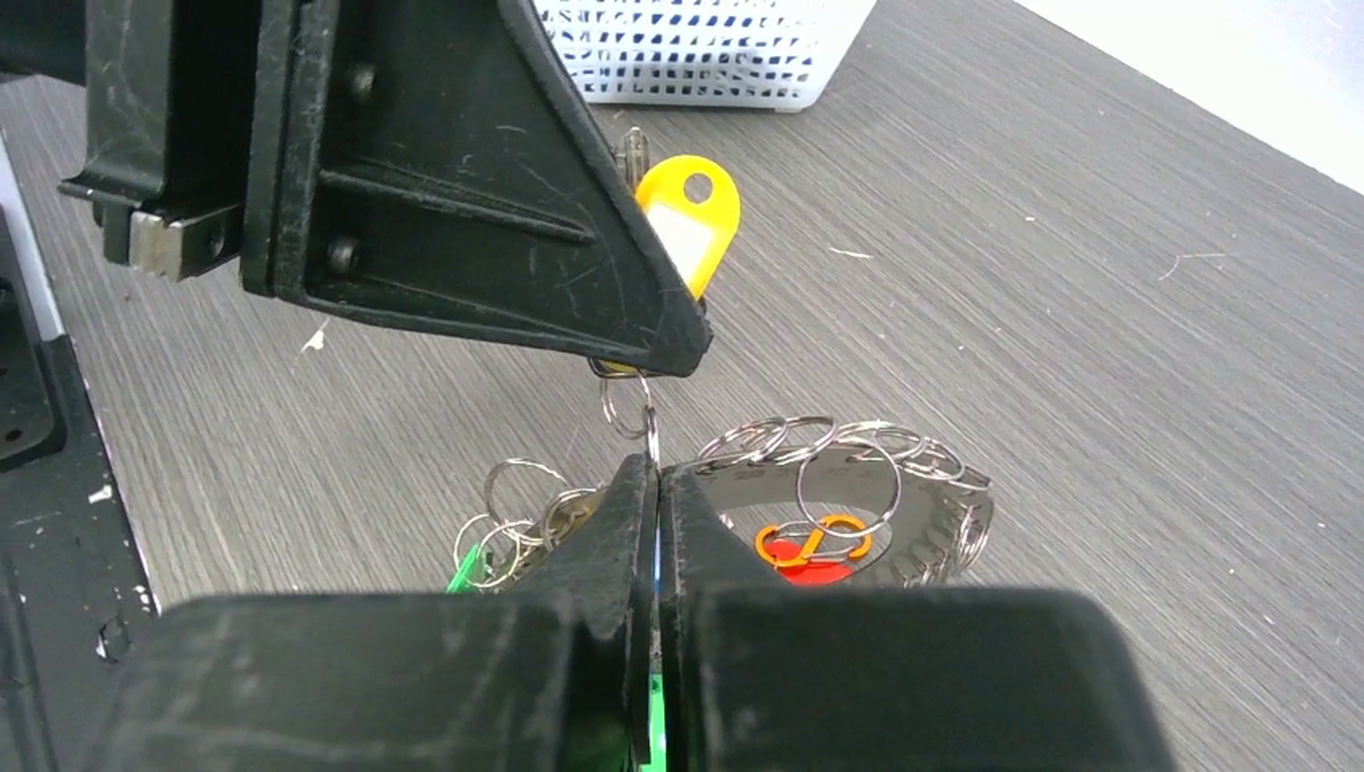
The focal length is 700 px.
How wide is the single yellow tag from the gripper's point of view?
1.8 centimeters

